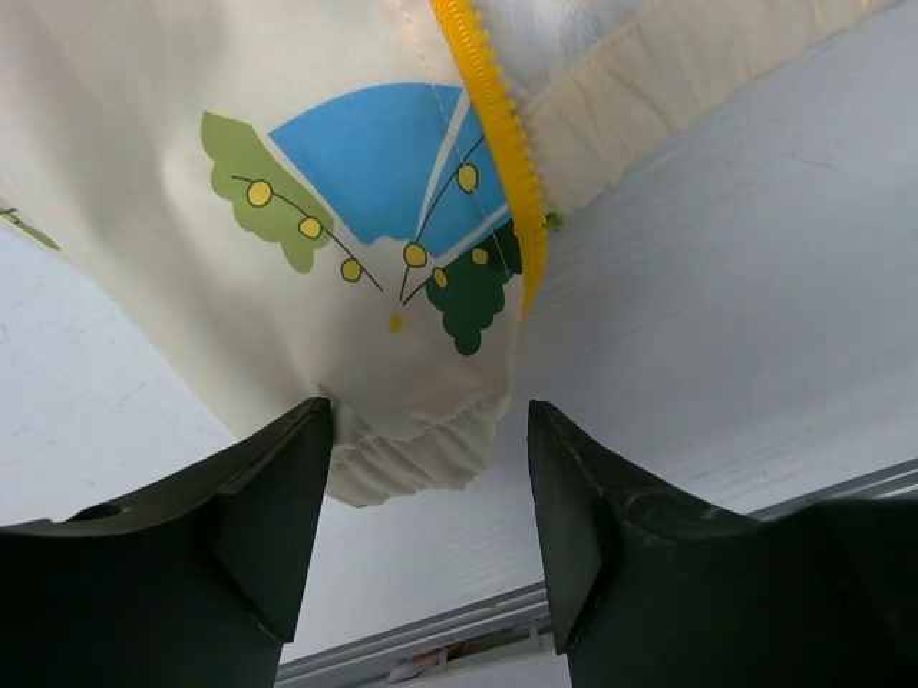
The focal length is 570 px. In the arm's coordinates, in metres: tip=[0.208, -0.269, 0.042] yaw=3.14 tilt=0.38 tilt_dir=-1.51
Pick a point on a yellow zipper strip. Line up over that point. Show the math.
Yellow zipper strip: at (495, 129)
Where the gripper would land: (427, 412)
Error right in the picture: about 0.015 m
Error up in the picture: about 0.070 m
Picture right, in the arm's axes = (cos(yaw), sin(yaw)) = (cos(3.14), sin(3.14)) = (-1.000, 0.002)
Picture up, in the arm's axes = (-sin(yaw), cos(yaw)) = (-0.002, -1.000)
Move = error right * picture right + error up * picture up = 0.015 * (-1.000, 0.002) + 0.070 * (-0.002, -1.000) = (-0.015, -0.070) m
Goal = tip + move = (0.208, -0.269) + (-0.015, -0.070) = (0.193, -0.339) m
Length of the move = sqrt((-0.015)^2 + (-0.070)^2) = 0.072 m
Lined up before moving (within 0.02 m)? 0.072 >= 0.02, so no
